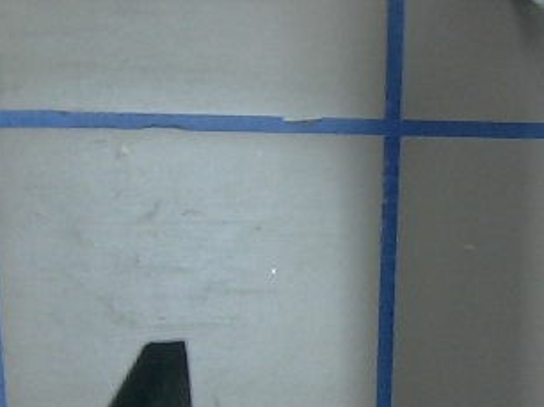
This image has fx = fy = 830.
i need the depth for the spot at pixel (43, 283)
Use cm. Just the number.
52.0
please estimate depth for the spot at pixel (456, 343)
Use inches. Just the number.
20.2
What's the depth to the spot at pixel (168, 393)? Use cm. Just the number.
13.3
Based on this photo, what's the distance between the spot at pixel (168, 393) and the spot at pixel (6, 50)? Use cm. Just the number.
38.9
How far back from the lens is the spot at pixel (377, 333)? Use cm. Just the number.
51.4
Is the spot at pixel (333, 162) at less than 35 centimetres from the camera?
no
